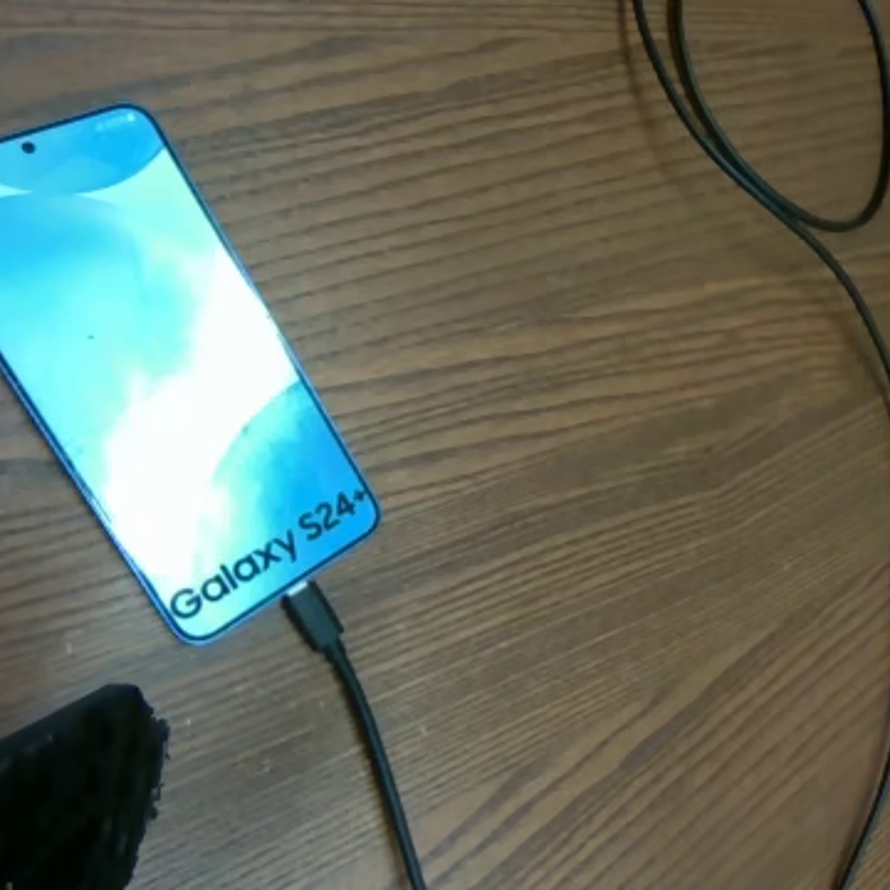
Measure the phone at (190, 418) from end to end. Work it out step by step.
Actual size ~ 15.6 cm
Edges: (8, 138), (296, 581)
Size in the image = sqrt((296 - 8)**2 + (581 - 138)**2) = 528 px
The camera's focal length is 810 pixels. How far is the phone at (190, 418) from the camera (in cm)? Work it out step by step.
Distance from the camera = focal length * actual size / size in the image = 810 * 15.6 / 528 = 23.9 cm
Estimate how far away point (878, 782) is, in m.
0.408
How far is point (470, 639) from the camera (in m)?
0.300
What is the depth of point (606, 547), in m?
0.337
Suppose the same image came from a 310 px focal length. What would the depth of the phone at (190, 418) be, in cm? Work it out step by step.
Distance from the camera = focal length * actual size / size in the image = 310 * 15.6 / 528 = 9.2 cm
